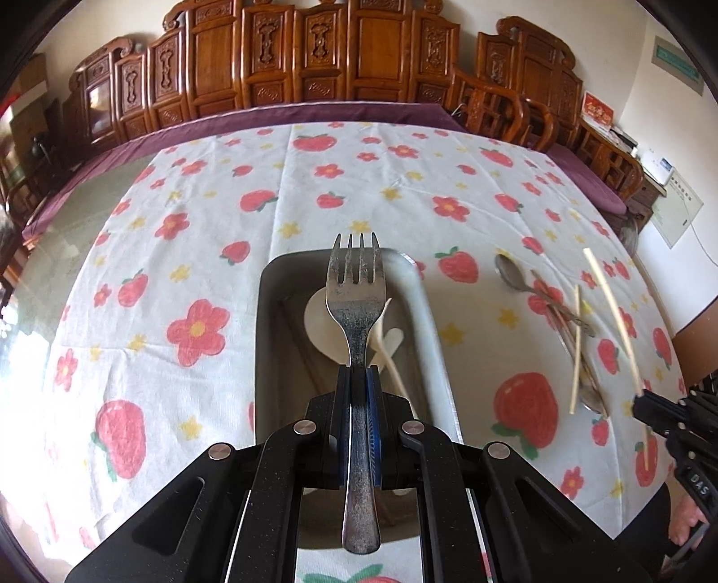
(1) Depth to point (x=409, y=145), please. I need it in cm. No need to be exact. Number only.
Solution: 46
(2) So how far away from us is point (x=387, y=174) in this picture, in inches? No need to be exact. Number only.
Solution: 15
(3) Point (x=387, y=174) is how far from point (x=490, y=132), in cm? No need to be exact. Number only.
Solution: 65
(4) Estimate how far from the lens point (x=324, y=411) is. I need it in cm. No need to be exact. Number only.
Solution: 9
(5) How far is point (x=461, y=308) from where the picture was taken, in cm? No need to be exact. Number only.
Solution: 26
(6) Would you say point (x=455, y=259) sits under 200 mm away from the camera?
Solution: nope
